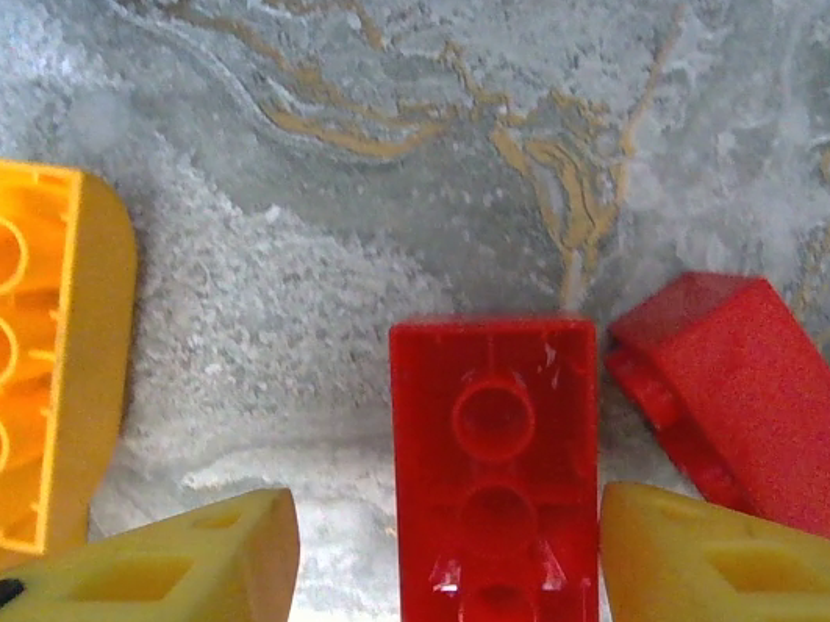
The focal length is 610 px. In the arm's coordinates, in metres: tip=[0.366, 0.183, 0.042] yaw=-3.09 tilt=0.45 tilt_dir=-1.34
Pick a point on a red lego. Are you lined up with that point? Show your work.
Red lego: pixel (494, 397)
Going straight down, the gripper lands at: (451, 508)
Offset right in the image ≈ 0.007 m
Offset up in the image ≈ 0.018 m
Image right, in the arm's axes = (cos(yaw), sin(yaw)) = (cos(-3.09), sin(-3.09)) = (-0.999, -0.052)
Image up, in the arm's axes = (-sin(yaw), cos(yaw)) = (0.052, -0.999)
Move = offset right × image right + offset up × image up = 0.007 × (-0.999, -0.052) + 0.018 × (0.052, -0.999) = (-0.006, -0.018) m
Goal = tip + move = (0.366, 0.183) + (-0.006, -0.018) = (0.360, 0.165) m
Distance to move = √((-0.006)² + (-0.018)²) = 0.019 m
Lined up (within 0.02 m)? 0.019 < 0.02, so yes
